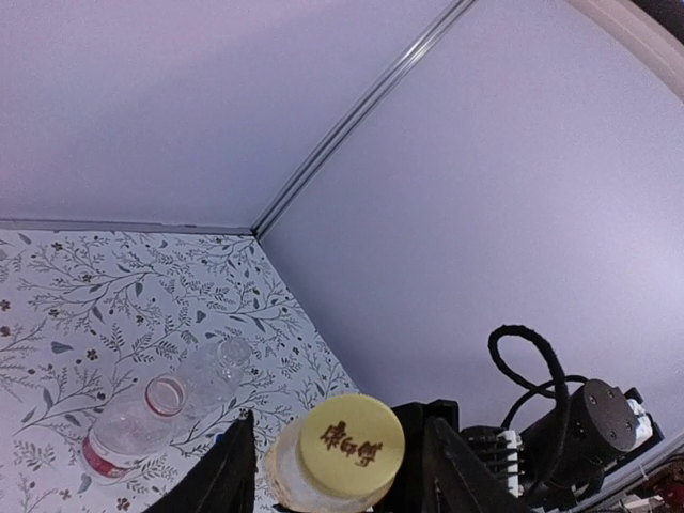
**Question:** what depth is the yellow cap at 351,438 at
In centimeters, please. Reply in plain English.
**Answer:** From the viewpoint of this photo, the yellow cap at 351,438 is 9.1 centimeters away.

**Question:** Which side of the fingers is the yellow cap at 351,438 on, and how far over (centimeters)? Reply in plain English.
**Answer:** Seen from the wrist camera, the yellow cap at 351,438 is offset from the fingertips by 0.3 centimeters to the right.

